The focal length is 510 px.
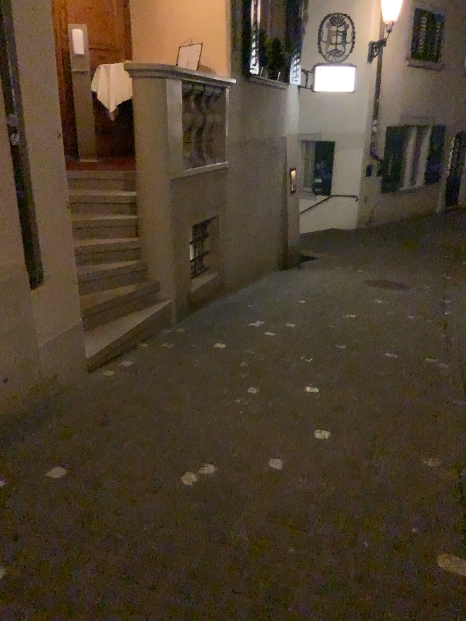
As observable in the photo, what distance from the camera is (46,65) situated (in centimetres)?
285

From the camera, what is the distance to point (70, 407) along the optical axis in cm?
311

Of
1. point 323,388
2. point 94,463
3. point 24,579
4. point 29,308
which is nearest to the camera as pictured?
point 24,579

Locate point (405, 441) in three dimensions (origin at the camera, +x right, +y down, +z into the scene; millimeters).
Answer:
(1035, 824, 3062)

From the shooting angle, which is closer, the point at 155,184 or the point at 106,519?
the point at 106,519

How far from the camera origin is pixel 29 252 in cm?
296

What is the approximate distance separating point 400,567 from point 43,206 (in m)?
2.59

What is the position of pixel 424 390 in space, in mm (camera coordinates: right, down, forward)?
(1460, 658, 3883)

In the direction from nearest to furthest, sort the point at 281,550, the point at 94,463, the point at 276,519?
the point at 281,550 → the point at 276,519 → the point at 94,463

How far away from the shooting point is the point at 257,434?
297 cm

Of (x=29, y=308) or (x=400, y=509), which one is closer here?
(x=400, y=509)

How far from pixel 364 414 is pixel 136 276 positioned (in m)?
2.45

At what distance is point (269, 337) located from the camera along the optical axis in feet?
15.7

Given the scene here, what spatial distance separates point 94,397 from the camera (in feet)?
10.8

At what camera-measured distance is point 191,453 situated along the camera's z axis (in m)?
2.71

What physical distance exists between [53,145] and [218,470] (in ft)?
6.75

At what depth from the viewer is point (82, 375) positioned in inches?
141

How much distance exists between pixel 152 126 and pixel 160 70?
451 millimetres

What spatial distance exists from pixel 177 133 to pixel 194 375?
2.20 m

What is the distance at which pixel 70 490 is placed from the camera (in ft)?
7.56

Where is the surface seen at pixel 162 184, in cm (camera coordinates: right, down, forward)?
(-62, -107, 458)

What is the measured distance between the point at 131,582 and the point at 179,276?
3351 millimetres

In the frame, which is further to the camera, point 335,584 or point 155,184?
point 155,184
